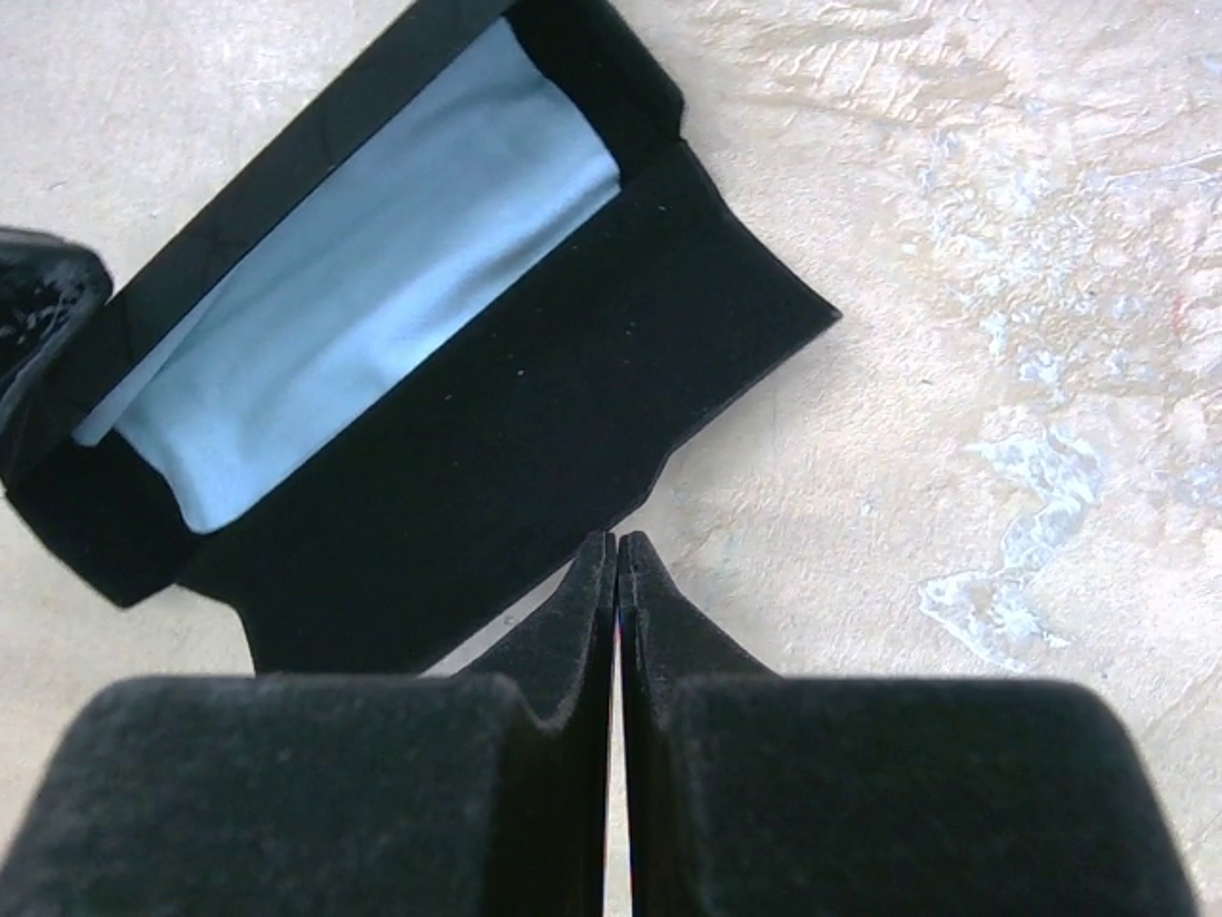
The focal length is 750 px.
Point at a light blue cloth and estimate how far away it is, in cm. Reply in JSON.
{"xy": [489, 167], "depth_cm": 16.8}
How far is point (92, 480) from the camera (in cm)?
18.1
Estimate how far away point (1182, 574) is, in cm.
17.9
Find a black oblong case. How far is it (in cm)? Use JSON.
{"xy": [392, 545], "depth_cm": 17.8}
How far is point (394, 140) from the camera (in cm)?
16.5
